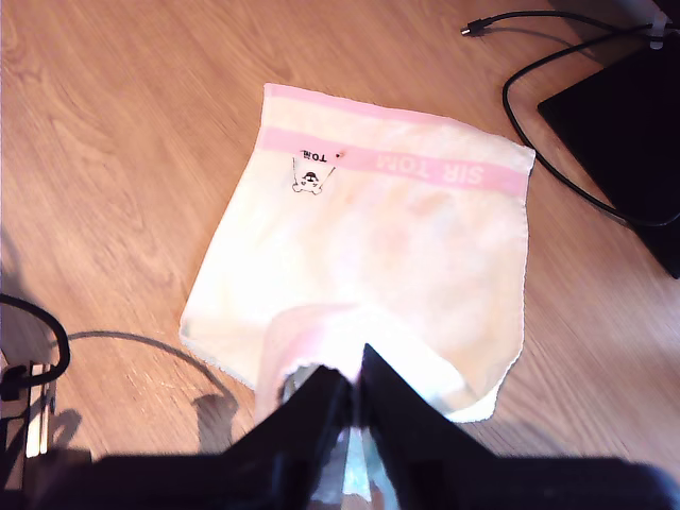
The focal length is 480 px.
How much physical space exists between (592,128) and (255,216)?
0.959 ft

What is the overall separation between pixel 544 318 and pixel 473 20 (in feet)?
0.908

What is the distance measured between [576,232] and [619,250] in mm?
37

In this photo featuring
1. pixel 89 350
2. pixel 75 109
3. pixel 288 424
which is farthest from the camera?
pixel 75 109

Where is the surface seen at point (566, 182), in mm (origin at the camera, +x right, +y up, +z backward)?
(180, 62, -396)

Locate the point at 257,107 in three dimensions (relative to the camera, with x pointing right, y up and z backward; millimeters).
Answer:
(-73, 123, -394)

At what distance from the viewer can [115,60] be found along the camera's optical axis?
0.396 m

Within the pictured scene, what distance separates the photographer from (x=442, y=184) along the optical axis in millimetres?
388

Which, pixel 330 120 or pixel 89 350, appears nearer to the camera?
pixel 89 350

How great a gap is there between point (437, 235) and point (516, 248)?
0.064 meters

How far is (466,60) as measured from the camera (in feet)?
1.407

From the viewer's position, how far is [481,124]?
41.0cm

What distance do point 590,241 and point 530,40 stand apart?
19.6 centimetres

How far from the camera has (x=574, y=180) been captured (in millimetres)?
402

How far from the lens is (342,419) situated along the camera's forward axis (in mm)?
105

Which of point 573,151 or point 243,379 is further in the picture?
point 573,151

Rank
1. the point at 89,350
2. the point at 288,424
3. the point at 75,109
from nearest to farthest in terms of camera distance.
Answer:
the point at 288,424
the point at 89,350
the point at 75,109

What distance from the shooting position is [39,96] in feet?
1.244

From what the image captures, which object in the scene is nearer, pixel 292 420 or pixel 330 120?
pixel 292 420

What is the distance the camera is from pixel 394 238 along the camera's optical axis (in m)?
0.370

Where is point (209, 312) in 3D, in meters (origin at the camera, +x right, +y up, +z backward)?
(-0.096, -0.039, -0.338)

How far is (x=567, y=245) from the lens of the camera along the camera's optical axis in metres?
0.382

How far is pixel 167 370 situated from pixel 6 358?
0.104m
